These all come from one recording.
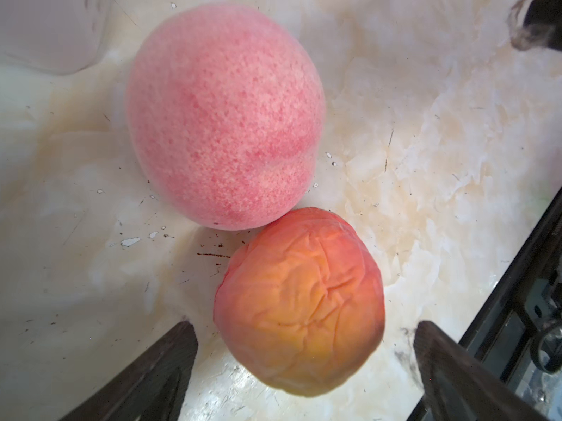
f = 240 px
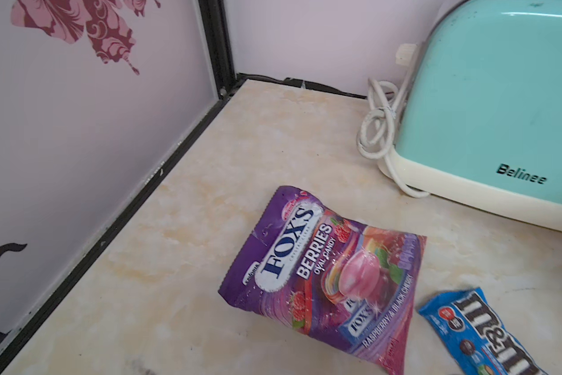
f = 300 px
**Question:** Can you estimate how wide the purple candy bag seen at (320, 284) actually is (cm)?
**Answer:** About 15.3 cm, judging by the image.

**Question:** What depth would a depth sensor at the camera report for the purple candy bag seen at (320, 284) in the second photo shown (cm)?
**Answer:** It's 25.0 cm away.

